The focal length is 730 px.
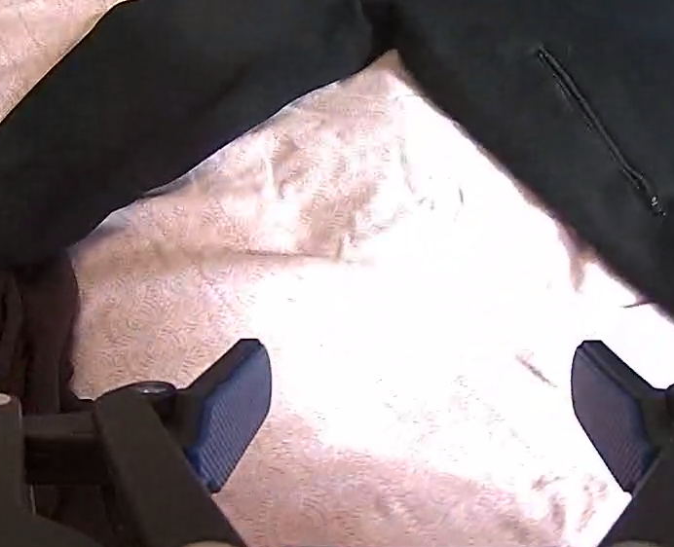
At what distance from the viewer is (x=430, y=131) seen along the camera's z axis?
46.1 centimetres

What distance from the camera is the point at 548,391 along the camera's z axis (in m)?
0.36

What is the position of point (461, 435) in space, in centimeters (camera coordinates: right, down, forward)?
(6.1, 8.3, 35.9)

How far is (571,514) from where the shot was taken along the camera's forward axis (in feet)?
1.07

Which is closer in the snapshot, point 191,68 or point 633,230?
point 633,230

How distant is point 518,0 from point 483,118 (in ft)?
0.40

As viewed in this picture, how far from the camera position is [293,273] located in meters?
0.42

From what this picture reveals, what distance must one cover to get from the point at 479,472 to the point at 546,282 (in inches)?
4.52

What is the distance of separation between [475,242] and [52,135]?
310mm

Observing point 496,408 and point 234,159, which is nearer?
point 496,408

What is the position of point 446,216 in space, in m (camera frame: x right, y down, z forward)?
(0.065, -0.034, 0.426)

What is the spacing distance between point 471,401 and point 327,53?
0.899 ft

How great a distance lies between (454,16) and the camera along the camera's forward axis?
0.50 metres

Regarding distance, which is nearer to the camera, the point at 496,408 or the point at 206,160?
the point at 496,408

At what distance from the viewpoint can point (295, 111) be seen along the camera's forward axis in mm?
499

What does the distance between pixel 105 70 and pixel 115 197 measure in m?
0.12

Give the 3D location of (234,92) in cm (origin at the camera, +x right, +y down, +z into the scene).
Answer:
(-7.3, -12.4, 49.6)

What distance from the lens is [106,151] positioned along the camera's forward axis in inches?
18.90

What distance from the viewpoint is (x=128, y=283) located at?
431 mm

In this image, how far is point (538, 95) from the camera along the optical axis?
454 mm

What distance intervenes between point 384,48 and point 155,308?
0.25 metres
